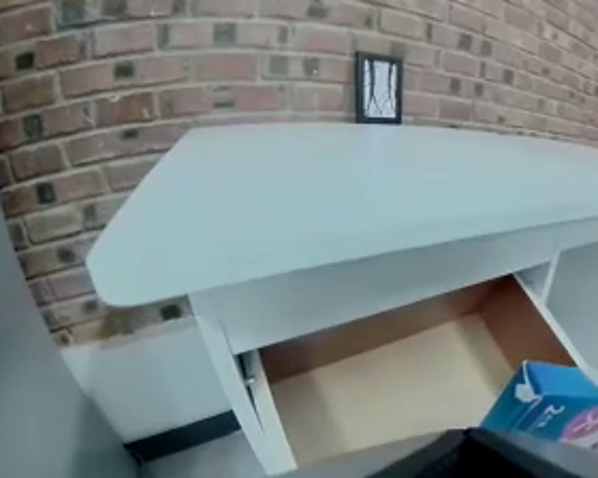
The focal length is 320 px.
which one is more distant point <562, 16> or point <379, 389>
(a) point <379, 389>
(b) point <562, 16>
b
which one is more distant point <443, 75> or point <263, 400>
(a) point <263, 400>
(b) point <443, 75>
b
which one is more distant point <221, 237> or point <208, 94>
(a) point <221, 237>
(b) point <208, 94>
b
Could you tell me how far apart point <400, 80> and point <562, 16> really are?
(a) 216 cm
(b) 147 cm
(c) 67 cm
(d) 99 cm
c
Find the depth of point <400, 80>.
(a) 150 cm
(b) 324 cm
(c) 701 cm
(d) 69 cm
d
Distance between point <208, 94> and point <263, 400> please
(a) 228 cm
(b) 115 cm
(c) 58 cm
c
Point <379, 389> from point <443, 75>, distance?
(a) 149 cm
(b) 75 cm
b
